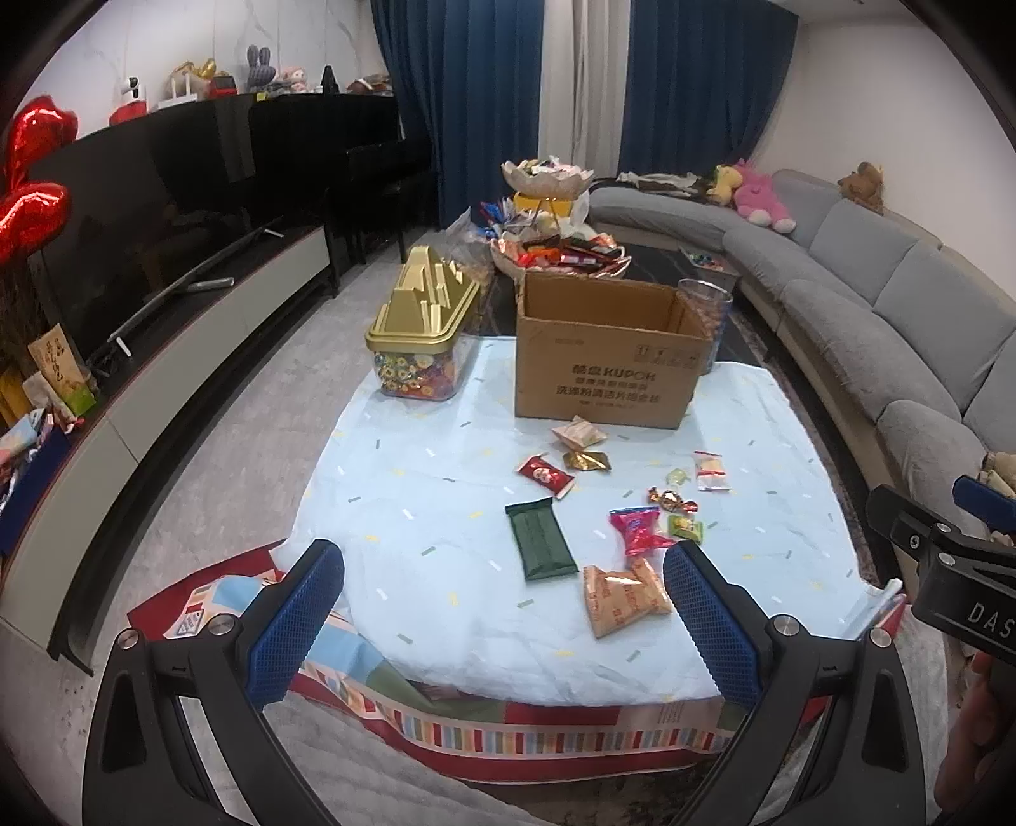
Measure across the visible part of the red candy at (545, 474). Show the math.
True size ≈ 5.6 cm
Endpoints: (525, 462), (567, 488)
Size in pixels = √((567 - 525)² + (488 - 462)²) = 49 px
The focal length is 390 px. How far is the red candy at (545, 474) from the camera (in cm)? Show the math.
Depth = focal length · true size / size in pixels = 390 · 5.6 / 49 = 44.6 cm
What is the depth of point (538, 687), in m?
0.28
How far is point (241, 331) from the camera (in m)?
1.15
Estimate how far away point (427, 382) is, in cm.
53.1
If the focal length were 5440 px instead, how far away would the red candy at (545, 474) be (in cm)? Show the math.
Depth = focal length · true size / size in pixels = 5440 · 5.6 / 49 = 621.7 cm
